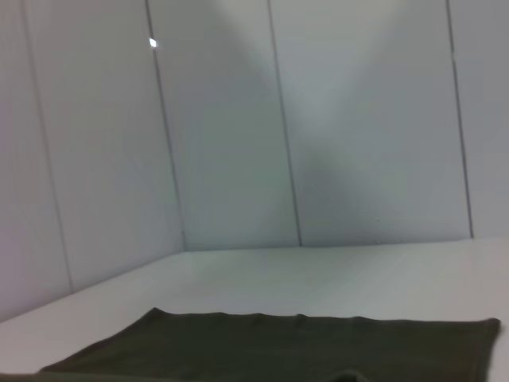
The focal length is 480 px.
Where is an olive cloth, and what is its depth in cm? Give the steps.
Position in the image: (215, 346)
Edges: (90, 345), (491, 345)
Apparent size = 491 - 90 = 401 px
Real size ≈ 53.3 cm
Depth = focal length × real size / apparent size = 480 × 53.3 / 401 = 63.8 cm
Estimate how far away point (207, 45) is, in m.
1.28
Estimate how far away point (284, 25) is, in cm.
116.5
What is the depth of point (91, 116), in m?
1.17
